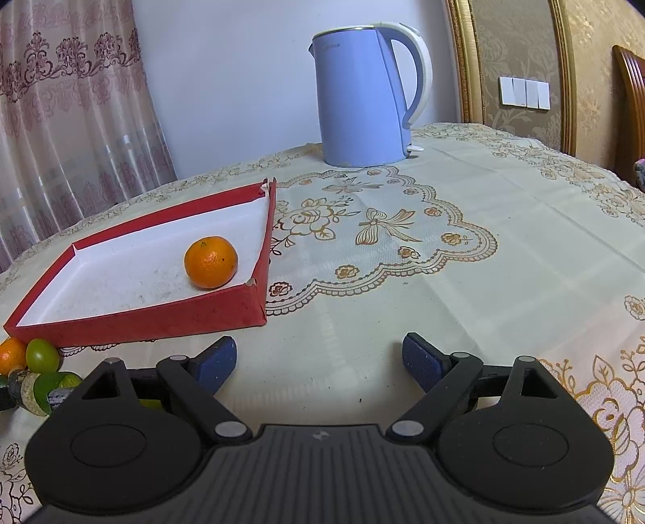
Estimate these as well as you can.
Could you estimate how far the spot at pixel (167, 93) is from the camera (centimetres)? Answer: roughly 101.5 cm
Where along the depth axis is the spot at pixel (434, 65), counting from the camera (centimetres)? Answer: roughly 75.7 cm
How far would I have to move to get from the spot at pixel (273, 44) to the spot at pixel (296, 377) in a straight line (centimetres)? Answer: roughly 110.6 cm
